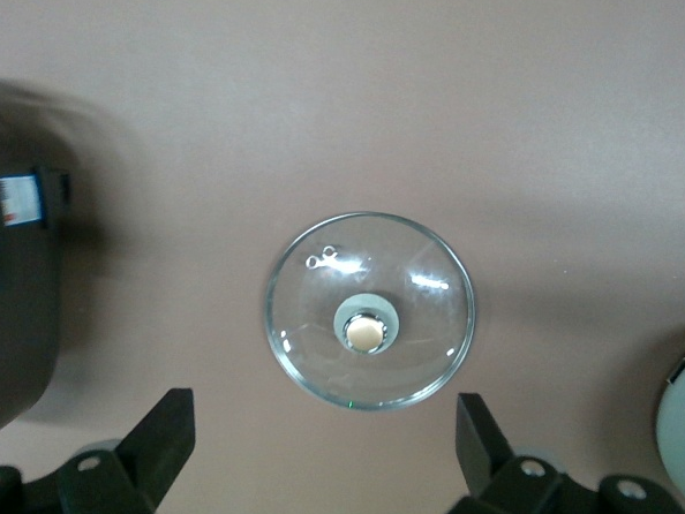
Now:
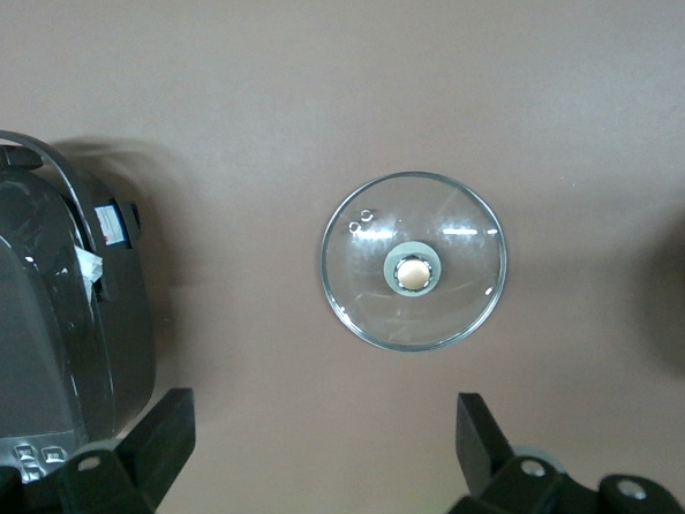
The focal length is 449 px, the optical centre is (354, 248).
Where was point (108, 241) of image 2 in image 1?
[15, 220]
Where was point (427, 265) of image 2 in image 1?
[382, 326]
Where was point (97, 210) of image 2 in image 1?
[8, 181]
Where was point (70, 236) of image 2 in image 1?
out of view
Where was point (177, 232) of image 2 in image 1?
[112, 216]
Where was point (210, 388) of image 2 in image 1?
[117, 394]
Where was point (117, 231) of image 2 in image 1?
[31, 207]
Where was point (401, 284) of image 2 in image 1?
[350, 340]
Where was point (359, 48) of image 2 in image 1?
[365, 60]
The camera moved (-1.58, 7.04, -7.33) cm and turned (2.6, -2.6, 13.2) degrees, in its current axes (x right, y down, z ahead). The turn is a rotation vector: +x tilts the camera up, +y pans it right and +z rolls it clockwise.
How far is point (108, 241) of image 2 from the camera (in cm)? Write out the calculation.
In image 1: (15, 220)
Lens distortion: small
Corrected for the turn = (15, 220) rotated by (-2.6, 2.6, -13.2) degrees = (50, 314)
Shift in y = 314 − 241 = 73 px
Pixels from centre = 314 − 248 = 66 px
Depth = (focal length × move down − pixels from centre × move ahead) / shift = (449 × 7.04 − 66 × (-7.33)) / 73 = (3160.96 − (-483.78)) / 73 = 3644.74 / 73 = 49.9 cm
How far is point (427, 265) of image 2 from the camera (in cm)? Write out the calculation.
In image 1: (382, 326)
Lens distortion: small
Corrected for the turn = (382, 326) rotated by (-2.6, 2.6, -13.2) degrees = (422, 336)
Shift in y = 336 − 265 = 71 px
Pixels from centre = 336 − 248 = 88 px
Depth = (focal length × move down − pixels from centre × move ahead) / shift = (449 × 7.04 − 88 × (-7.33)) / 71 = (3160.96 − (-645.04)) / 71 = 3806 / 71 = 53.6 cm
